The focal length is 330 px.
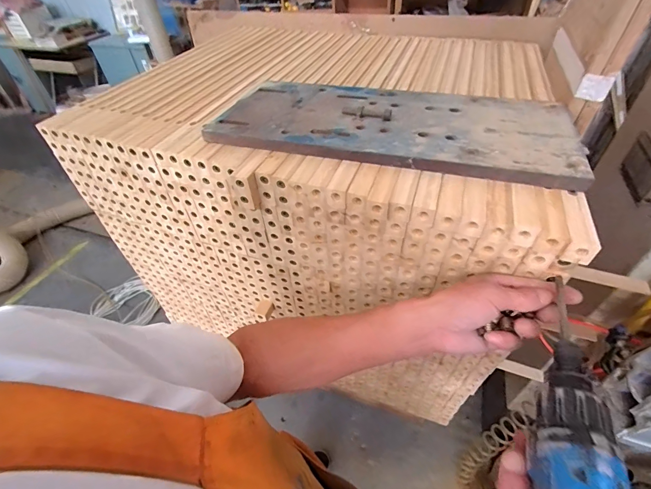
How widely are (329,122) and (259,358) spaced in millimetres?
327

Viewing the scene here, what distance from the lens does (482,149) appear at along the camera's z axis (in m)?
0.391

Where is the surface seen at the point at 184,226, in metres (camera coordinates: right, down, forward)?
(-0.250, -0.031, 0.581)

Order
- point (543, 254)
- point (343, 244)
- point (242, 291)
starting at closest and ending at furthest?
point (543, 254)
point (343, 244)
point (242, 291)

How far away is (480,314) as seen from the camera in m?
0.321

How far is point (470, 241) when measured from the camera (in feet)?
1.152

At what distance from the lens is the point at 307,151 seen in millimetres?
431

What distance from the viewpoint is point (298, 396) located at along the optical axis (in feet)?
5.015

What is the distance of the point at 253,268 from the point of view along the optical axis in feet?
1.905

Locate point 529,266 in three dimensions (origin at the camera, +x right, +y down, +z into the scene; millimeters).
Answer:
(214, 23, 344)

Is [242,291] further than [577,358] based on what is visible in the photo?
Yes

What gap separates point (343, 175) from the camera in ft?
1.286

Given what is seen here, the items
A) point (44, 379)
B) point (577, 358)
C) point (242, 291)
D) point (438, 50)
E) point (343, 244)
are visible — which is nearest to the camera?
point (44, 379)

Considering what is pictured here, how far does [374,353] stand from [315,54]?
71.3 centimetres

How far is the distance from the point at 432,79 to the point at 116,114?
578mm

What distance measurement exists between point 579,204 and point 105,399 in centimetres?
44.1

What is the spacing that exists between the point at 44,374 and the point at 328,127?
39.6 centimetres

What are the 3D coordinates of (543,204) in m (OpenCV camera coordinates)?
(0.226, -0.042, 0.340)

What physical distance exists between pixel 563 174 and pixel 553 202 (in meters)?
0.035

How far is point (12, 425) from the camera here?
162mm

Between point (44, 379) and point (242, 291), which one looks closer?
point (44, 379)

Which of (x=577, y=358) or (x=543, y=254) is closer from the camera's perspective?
(x=577, y=358)

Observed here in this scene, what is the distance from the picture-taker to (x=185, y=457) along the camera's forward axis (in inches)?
8.37
